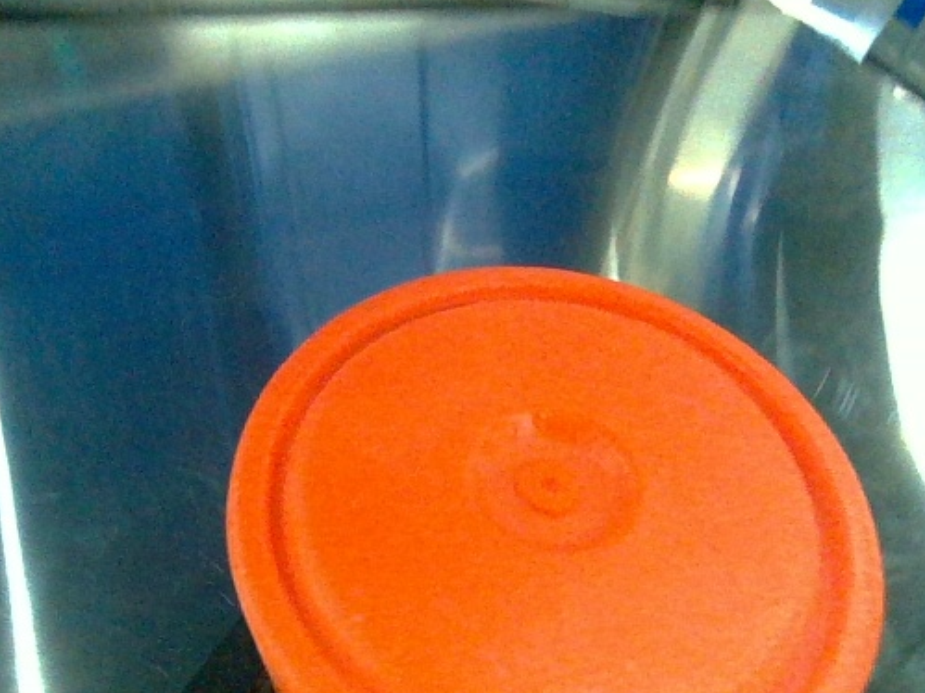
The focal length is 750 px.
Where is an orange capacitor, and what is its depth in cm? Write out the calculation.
Position in the image: (551, 554)
Edges: (256, 648), (855, 475)
Span in pixels = sqrt((855 - 256)^2 + (648 - 475)^2) = 623 px
True span ≈ 5.1 cm
Distance = focal length * true span / span in pixels = 750 * 5.1 / 623 = 6.1 cm
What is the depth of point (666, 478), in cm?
6.2
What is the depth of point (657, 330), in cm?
6.7
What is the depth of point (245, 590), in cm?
5.8
